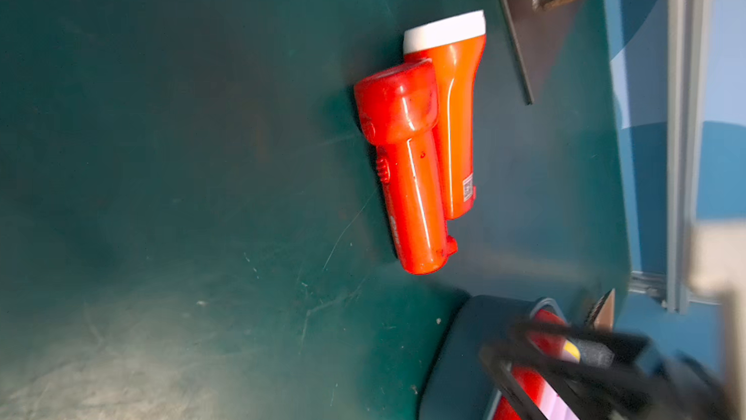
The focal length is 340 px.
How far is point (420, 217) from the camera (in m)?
0.207
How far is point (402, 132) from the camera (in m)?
0.180
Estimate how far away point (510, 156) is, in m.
0.324
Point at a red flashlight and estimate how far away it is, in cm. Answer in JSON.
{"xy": [396, 97], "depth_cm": 17.1}
